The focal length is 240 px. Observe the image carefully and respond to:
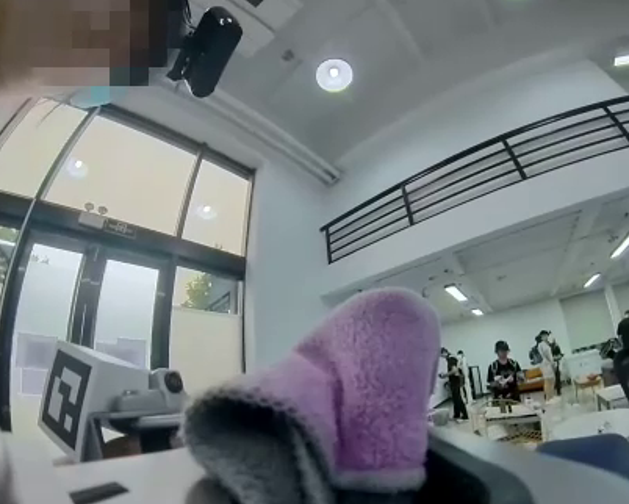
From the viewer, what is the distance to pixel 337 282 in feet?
11.090

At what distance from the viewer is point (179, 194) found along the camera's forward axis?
2951 millimetres

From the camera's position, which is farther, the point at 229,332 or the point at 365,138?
the point at 365,138

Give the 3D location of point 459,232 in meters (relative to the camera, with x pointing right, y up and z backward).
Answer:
(1.526, 0.273, -2.271)

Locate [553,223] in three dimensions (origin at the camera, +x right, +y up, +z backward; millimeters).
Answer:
(2873, 551, -2072)

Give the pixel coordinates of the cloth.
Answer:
(366, 381)

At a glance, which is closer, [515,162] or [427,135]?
[515,162]

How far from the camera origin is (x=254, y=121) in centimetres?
354.0

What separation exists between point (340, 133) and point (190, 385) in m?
4.312

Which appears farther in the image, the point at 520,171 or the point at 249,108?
the point at 249,108

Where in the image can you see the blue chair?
(590, 453)

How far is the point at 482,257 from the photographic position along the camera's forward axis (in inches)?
117.37

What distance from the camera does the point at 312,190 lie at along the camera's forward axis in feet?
14.383

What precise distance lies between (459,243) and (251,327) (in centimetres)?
251.0

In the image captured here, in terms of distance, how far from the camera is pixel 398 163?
3503 mm

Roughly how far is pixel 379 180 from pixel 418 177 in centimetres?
70.9

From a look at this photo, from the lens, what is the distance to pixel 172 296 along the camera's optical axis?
2450mm

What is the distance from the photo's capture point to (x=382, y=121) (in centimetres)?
376.9

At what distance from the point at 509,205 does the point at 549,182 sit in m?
0.502
